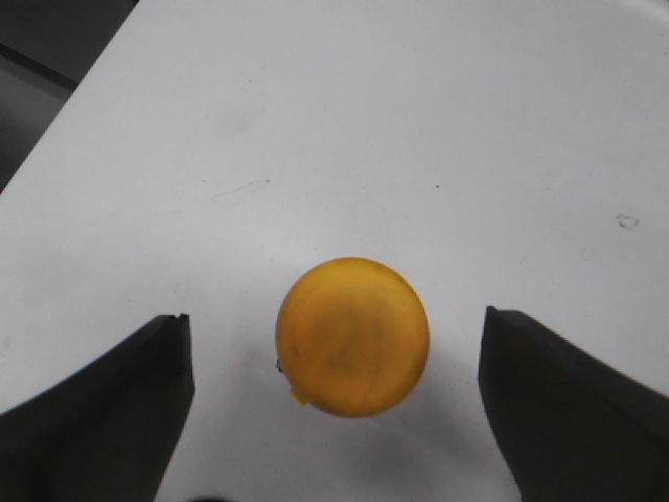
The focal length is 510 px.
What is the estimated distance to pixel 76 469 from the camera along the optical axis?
0.070m

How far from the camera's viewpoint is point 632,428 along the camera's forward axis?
0.069 m

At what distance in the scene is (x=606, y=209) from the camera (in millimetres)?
220

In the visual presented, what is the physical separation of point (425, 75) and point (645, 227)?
0.114m

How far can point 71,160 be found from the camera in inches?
8.32

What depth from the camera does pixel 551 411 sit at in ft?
0.293

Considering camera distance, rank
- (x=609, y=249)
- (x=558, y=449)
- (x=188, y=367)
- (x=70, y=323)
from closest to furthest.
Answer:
(x=558, y=449) → (x=188, y=367) → (x=70, y=323) → (x=609, y=249)

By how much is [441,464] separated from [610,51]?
0.648ft

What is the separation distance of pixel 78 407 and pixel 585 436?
0.247 feet

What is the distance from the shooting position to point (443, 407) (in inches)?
7.70

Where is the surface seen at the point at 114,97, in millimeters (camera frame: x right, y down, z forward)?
(-94, -55, 220)

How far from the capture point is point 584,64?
9.35 inches

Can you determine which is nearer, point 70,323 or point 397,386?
point 397,386

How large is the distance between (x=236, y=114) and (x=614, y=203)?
16.6 cm

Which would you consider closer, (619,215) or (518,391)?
(518,391)

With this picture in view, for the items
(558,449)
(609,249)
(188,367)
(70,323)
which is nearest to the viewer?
(558,449)

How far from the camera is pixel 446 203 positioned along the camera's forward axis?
0.217 meters

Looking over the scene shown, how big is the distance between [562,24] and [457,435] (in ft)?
0.623

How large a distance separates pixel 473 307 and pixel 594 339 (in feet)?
0.163

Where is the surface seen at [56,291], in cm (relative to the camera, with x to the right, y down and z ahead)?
(-10.6, 2.4, 19.7)

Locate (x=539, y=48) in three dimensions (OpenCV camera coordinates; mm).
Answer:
(94, -83, 238)

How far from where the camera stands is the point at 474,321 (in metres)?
0.204

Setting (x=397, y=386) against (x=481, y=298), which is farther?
(x=481, y=298)
